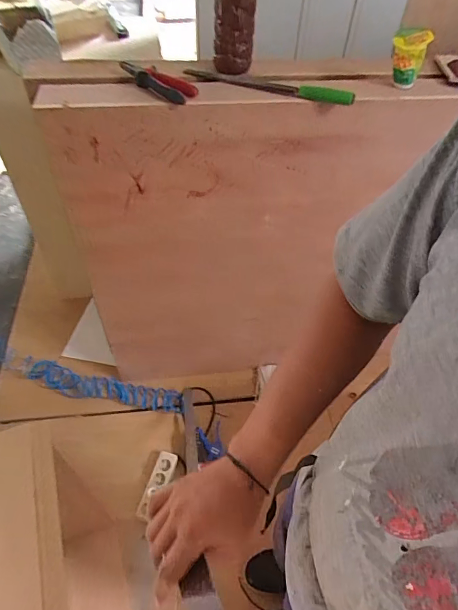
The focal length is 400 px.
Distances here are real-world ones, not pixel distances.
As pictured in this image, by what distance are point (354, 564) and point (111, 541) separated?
1127mm

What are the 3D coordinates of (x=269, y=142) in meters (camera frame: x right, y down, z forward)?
(0.085, -0.342, 0.844)

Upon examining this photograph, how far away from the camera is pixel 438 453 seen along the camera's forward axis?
0.677 feet

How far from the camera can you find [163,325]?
1258 millimetres

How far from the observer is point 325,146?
33.76 inches

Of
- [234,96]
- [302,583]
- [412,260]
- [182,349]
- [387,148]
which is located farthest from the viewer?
[182,349]

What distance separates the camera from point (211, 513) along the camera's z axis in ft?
1.20

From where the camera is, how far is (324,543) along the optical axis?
0.32 metres

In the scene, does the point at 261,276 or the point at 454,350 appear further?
the point at 261,276

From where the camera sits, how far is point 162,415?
4.604ft

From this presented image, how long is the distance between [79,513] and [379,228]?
1238 millimetres

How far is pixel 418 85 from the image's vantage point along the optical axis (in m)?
0.83

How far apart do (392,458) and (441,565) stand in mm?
57

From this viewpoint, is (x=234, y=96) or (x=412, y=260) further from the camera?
(x=234, y=96)

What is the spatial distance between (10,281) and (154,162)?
1.47 meters

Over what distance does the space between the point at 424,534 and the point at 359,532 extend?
5.5 cm

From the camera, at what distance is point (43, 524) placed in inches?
24.35

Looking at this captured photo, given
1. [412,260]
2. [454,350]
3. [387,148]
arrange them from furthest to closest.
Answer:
1. [387,148]
2. [412,260]
3. [454,350]

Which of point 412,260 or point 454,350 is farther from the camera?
point 412,260

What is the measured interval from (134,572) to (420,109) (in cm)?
139.4

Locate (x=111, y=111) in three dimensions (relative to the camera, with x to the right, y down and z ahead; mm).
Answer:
(-224, -369, 763)

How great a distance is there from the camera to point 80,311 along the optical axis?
5.867 ft

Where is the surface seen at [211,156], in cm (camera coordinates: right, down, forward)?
(-3.8, -31.8, 85.6)
